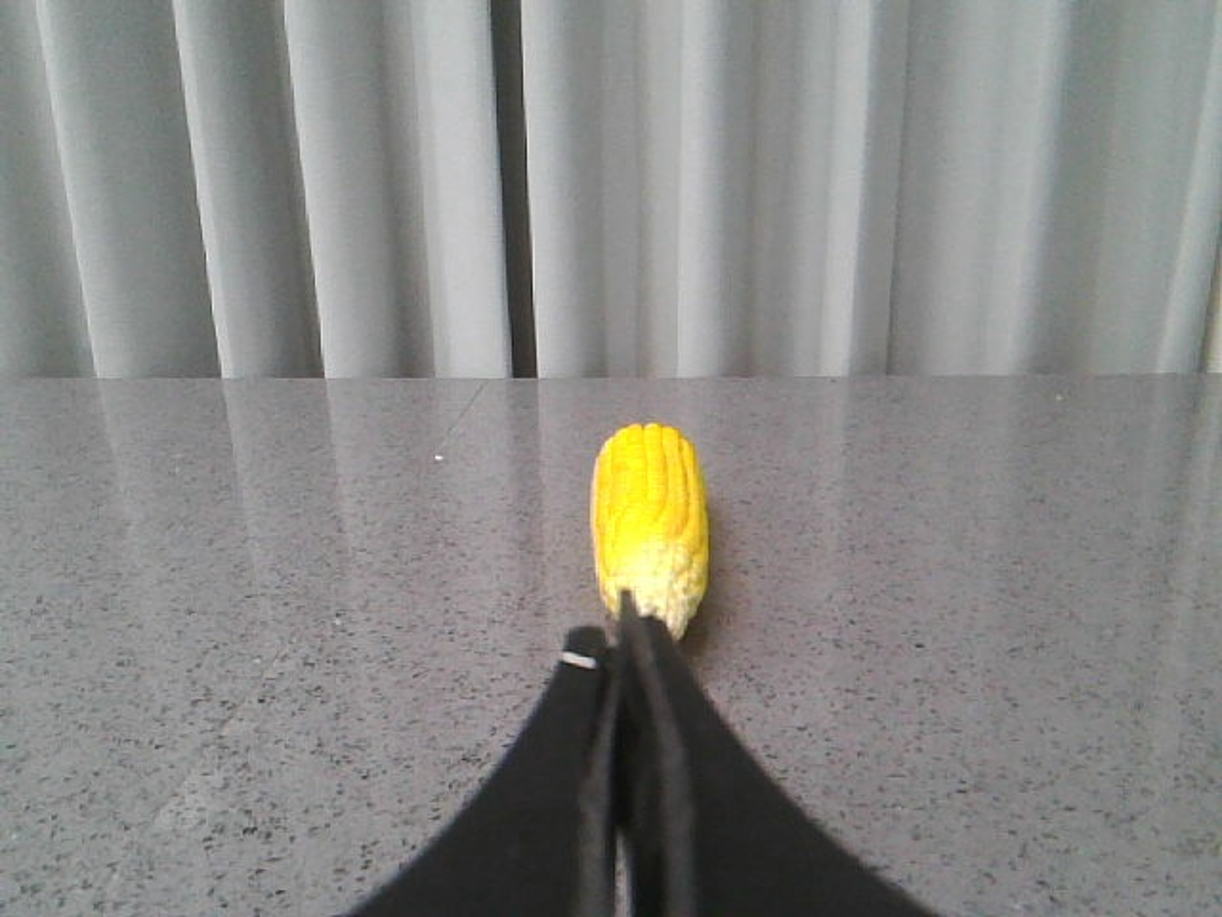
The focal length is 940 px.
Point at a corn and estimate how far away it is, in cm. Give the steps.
Location: (648, 518)
Endpoints: (590, 531), (709, 531)
Apparent size = 709 - 590 = 119 px
Real size ≈ 4.6 cm
Depth = focal length * real size / apparent size = 940 * 4.6 / 119 = 36.3 cm
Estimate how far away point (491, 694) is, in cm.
32.2
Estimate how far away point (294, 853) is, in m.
0.25
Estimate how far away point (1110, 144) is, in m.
0.70
